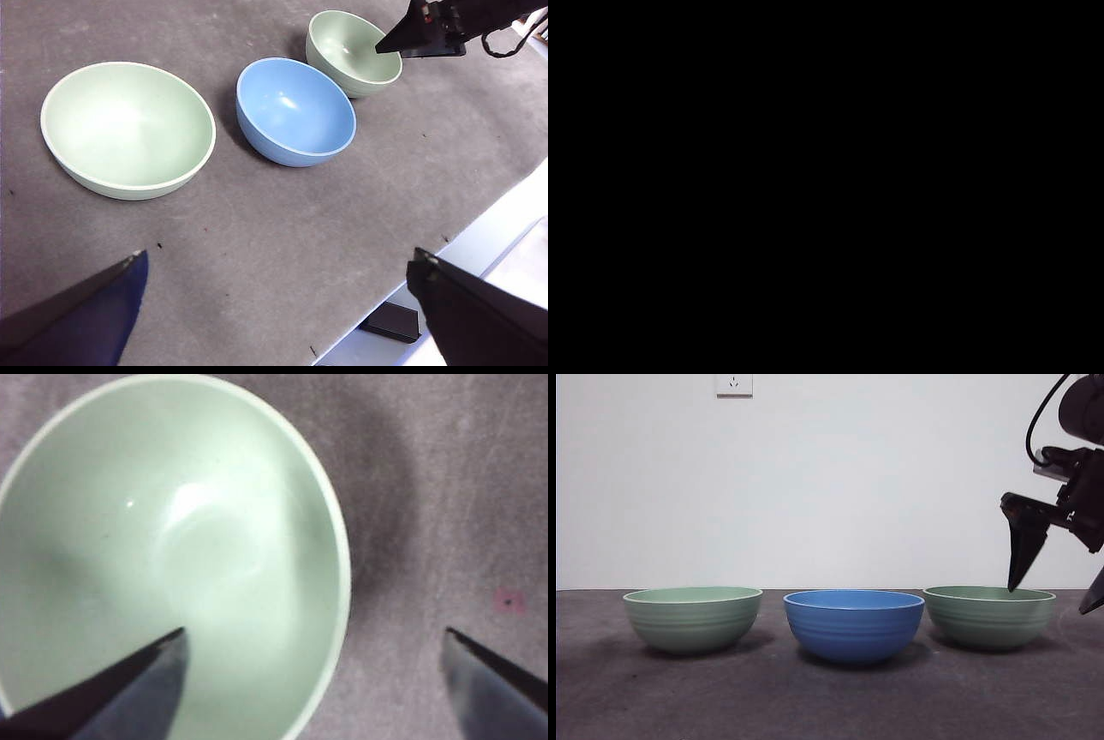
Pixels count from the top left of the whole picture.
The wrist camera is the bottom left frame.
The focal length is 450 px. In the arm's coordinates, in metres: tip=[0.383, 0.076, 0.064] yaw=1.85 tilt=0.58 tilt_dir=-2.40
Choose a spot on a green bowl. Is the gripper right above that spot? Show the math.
Green bowl: pixel (169, 574)
Going straight down, the gripper lands at: (326, 637)
Offset right in the image: about -0.084 m
Offset up in the image: about 0.025 m
Image right, in the arm's axes = (cos(yaw), sin(yaw)) = (cos(1.85), sin(1.85)) = (-0.276, 0.961)
Image up, in the arm's axes = (-sin(yaw), cos(yaw)) = (-0.961, -0.276)
Move = offset right * image right + offset up * image up = -0.084 * (-0.276, 0.961) + 0.025 * (-0.961, -0.276) = (-0.001, -0.088) m
Goal = tip + move = (0.383, 0.076) + (-0.001, -0.088) = (0.382, -0.012) m
Distance to move = sqrt((-0.001)^2 + (-0.088)^2) = 0.088 m
Lined up (within 0.02 m)? 0.088 >= 0.02, so no
